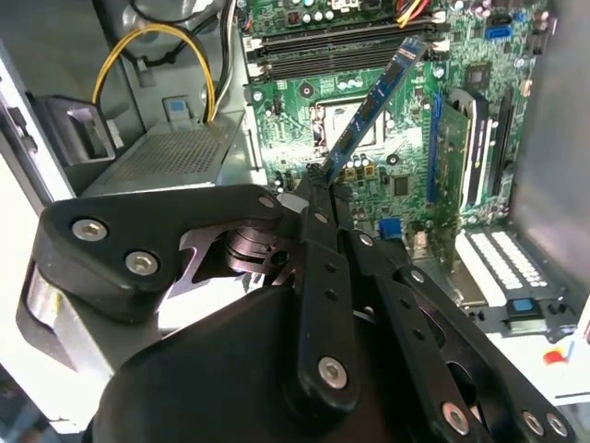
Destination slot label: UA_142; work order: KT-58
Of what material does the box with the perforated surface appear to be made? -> It appears to be made of metal.
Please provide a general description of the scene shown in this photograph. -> The photograph looks into an open computer case containing a green circuit board, a metal box with a perforated surface, and several cables. In the foreground, a black mechanical gripper holds a narrow blue circuit board module above the larger board.
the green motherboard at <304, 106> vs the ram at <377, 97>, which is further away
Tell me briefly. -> The green motherboard lies farther out.
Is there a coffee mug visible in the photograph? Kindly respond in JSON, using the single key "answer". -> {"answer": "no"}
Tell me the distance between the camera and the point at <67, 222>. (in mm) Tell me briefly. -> Roughly 71 millimeters from the viewpoint.
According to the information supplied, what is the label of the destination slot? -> UA_142
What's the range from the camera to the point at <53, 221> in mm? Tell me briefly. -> I'd say 70 millimeters.
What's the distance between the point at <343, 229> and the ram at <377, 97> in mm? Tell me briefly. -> About 60 millimeters apart.
